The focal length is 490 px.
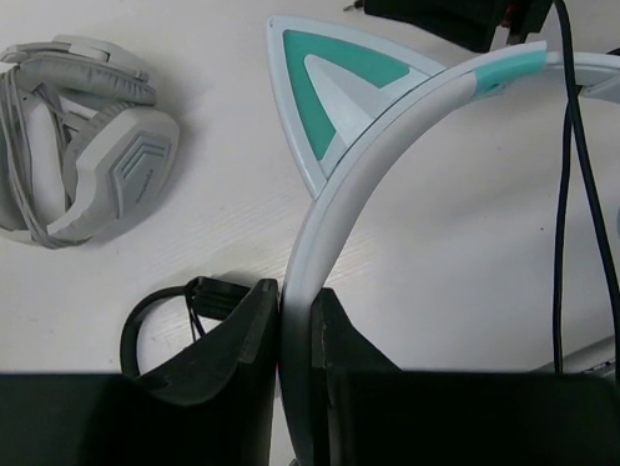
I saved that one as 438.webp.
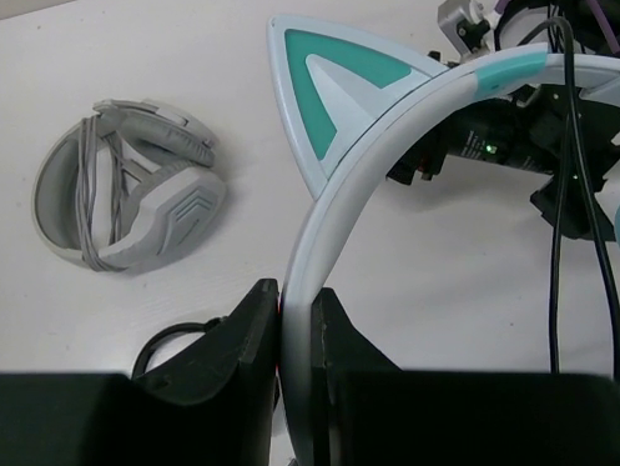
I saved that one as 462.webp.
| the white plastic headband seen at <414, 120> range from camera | 0.14 m |
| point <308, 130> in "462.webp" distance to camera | 0.14 m |
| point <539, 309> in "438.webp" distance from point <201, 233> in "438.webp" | 0.33 m |
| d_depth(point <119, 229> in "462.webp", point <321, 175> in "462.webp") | 0.43 m |
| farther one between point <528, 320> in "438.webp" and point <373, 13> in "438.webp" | point <528, 320> in "438.webp" |
